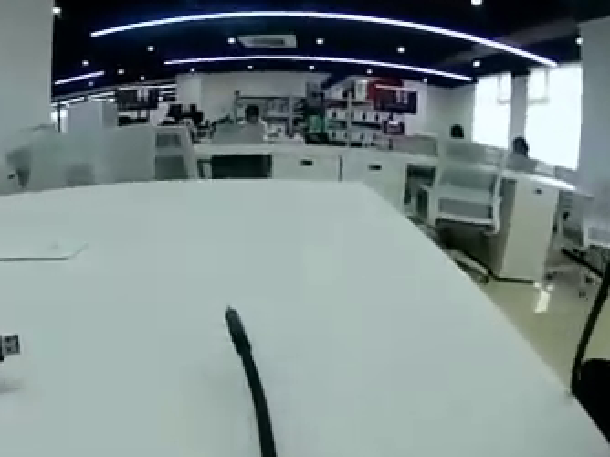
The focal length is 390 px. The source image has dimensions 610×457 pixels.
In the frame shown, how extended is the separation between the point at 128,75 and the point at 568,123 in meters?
6.885

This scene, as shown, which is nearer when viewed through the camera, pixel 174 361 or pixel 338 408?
pixel 338 408

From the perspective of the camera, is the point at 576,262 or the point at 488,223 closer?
the point at 488,223

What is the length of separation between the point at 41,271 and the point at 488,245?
2786 millimetres

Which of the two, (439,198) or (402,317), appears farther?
(439,198)

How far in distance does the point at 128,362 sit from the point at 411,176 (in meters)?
2.383

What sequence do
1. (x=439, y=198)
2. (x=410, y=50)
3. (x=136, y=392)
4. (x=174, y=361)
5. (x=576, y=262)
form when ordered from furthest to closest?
(x=410, y=50)
(x=576, y=262)
(x=439, y=198)
(x=174, y=361)
(x=136, y=392)

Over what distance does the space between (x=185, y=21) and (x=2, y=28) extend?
289.8 centimetres

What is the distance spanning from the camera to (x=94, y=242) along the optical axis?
44.8 cm

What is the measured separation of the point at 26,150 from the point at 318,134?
168.75 inches

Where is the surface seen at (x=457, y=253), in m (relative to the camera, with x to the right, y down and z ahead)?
(1.170, 0.154, 2.796)

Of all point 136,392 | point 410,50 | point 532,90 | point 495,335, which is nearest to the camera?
point 136,392

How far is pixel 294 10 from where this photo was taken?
15.013ft

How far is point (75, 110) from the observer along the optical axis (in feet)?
7.181

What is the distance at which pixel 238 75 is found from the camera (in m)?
5.858

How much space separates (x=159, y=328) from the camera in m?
0.252

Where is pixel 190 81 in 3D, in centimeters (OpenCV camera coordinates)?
(-176.6, -245.0, 575.9)

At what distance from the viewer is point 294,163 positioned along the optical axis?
2300mm

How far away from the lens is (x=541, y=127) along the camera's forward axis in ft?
16.645

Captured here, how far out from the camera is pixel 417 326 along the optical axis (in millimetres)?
271

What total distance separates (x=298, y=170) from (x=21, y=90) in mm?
2512

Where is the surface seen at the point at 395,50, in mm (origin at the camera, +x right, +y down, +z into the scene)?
(1553, -3064, 5942)

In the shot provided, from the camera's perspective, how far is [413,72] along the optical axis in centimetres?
592.4
